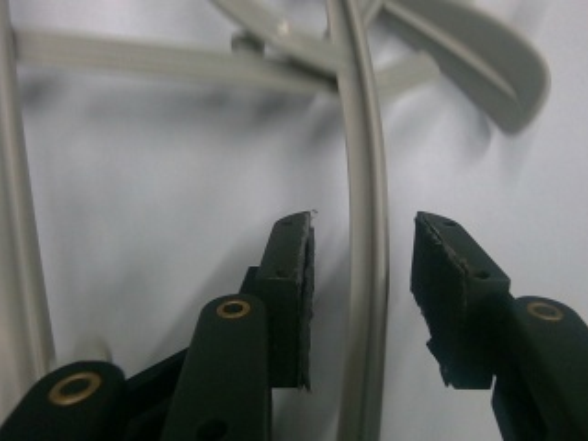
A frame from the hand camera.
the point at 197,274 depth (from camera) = 4.5 in
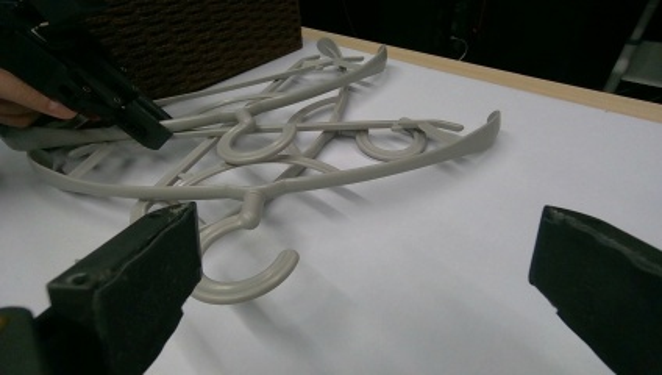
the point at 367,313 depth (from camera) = 7.5 in
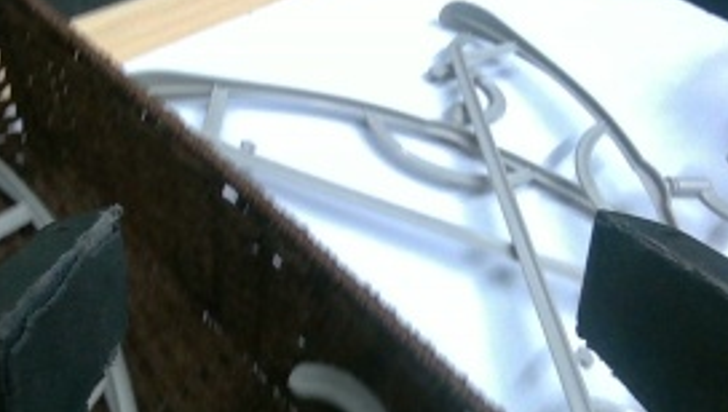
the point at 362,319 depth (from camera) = 7.0 in
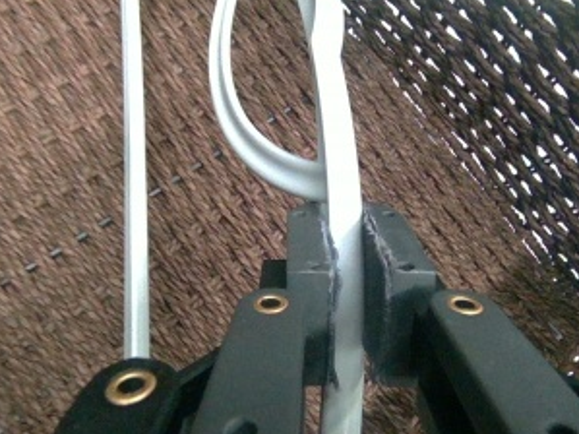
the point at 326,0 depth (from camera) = 5.5 in
